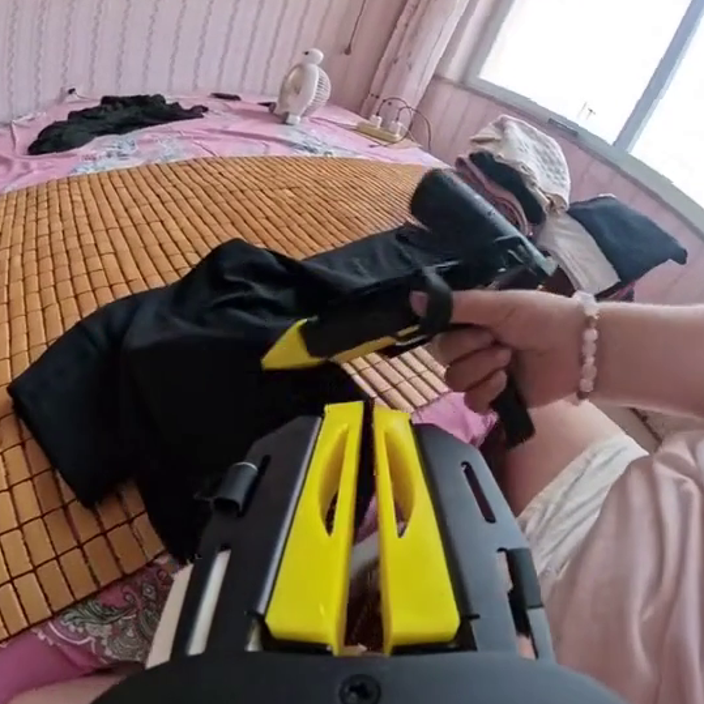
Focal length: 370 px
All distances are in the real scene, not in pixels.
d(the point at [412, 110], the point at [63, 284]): 2.66 meters
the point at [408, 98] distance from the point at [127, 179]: 2.29 meters
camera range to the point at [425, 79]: 2.26 meters
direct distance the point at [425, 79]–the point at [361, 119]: 0.76 meters
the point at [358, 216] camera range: 0.97 meters
